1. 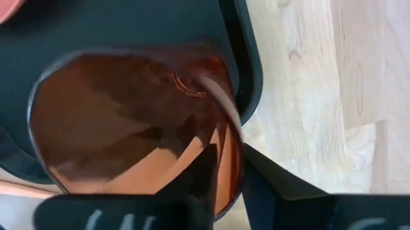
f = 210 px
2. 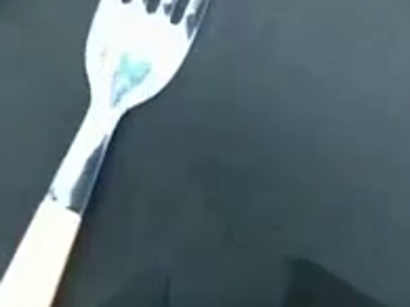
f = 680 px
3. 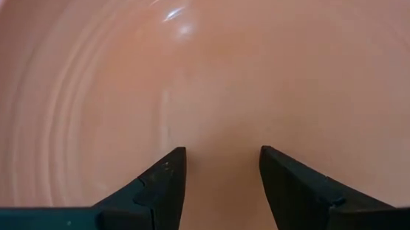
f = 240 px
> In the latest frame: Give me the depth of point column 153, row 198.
61 mm or so.
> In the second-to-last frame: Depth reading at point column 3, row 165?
Somewhere near 166 mm.
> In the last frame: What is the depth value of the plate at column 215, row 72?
It's about 115 mm away.
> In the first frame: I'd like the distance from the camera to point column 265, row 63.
Roughly 219 mm from the viewpoint.
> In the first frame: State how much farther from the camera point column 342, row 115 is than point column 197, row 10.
Point column 342, row 115 is farther by 37 mm.
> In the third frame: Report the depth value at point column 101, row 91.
Point column 101, row 91 sits about 117 mm away.
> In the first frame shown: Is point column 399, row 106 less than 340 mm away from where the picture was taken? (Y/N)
Y.
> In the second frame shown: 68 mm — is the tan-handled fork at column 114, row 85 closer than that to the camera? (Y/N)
N.
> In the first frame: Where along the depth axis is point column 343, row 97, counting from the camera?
228 mm, roughly.
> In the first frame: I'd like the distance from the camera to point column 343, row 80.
221 mm, roughly.
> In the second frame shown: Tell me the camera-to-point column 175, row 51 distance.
That's 165 mm.
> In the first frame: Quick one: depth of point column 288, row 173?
70 mm from the camera.
